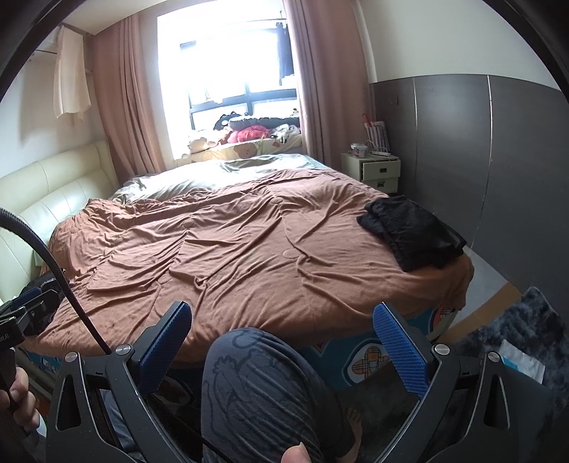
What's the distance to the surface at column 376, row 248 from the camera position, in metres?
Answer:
0.438
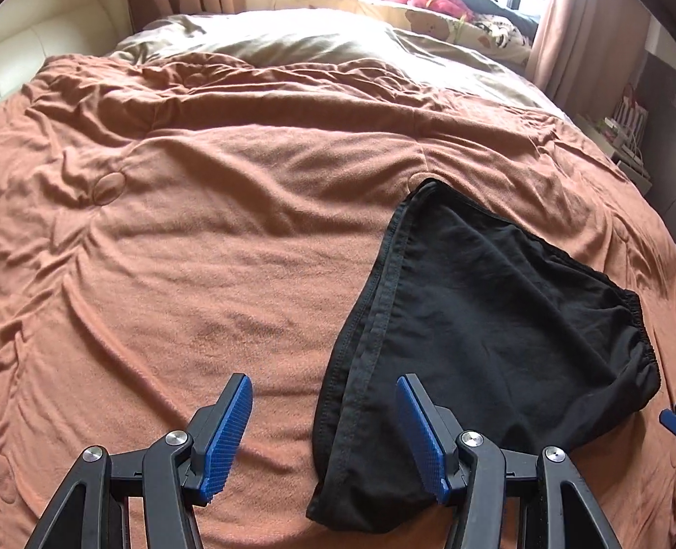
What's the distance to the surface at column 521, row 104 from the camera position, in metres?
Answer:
0.625
